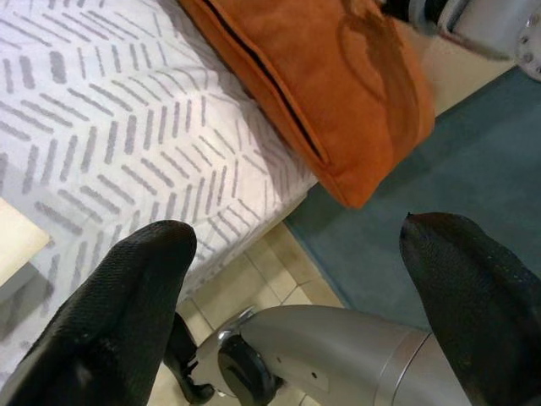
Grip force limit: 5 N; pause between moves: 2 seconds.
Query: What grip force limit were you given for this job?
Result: 5 N
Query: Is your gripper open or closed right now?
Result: It's open.
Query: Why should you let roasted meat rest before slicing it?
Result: Resting helps the meat hold on to its juices when it is cut.
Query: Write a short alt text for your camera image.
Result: An orange cushion-like item at the edge of a patterned white cloth, seen between two dark gripper fingers.
Query: If you measured straight from the spot at pixel (339, 37) to the spot at pixel (101, 245) with a ruler, what would you get? Answer in a sentence.
Result: The distance separating the spot at pixel (339, 37) and the spot at pixel (101, 245) is roughly 27.7 centimetres.
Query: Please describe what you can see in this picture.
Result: I see my two dark gripper fingers over a white cloth with grey dashes, an orange cushion-like item, a teal floor covering, pale tiles and grey robot arm parts.
Query: The spot at pixel (65, 84) and the teal rug at (456, 152): distance? Answer in a sentence.
Result: A straight line from the spot at pixel (65, 84) to the teal rug at (456, 152) would be 57.0 centimetres long.
